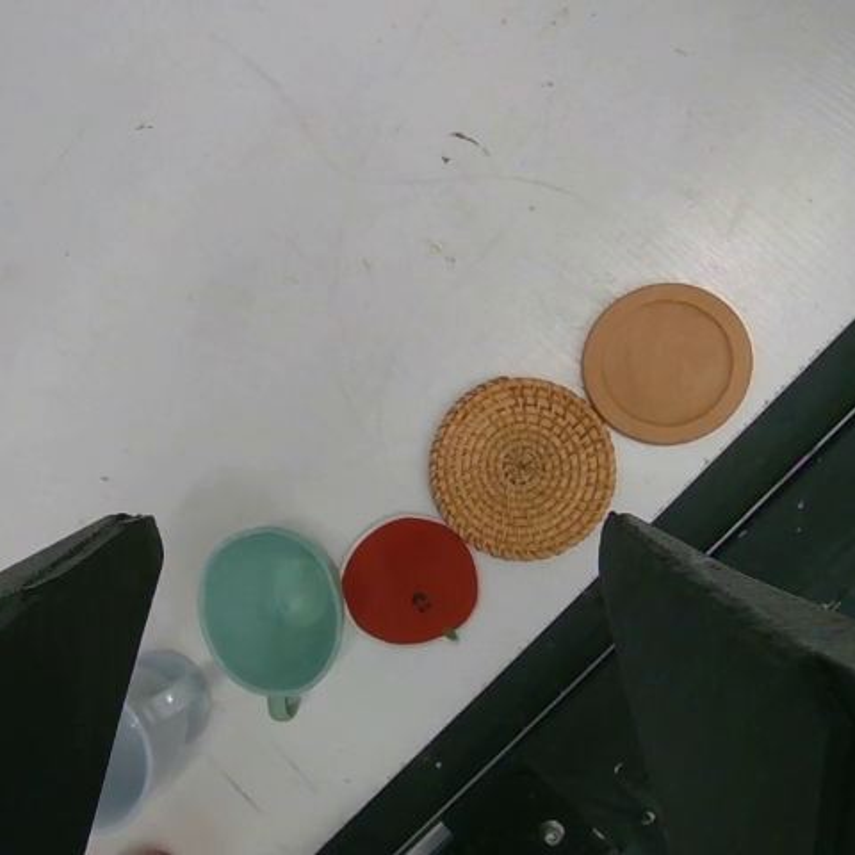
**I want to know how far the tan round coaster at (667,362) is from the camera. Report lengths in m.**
0.433 m or so.

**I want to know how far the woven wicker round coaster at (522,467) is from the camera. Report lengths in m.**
0.454 m or so.

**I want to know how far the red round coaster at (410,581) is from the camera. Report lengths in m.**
0.476 m or so.

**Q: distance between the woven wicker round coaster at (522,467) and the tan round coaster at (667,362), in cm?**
~10.0 cm

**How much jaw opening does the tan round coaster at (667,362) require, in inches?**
I'd put it at 3.6 in.

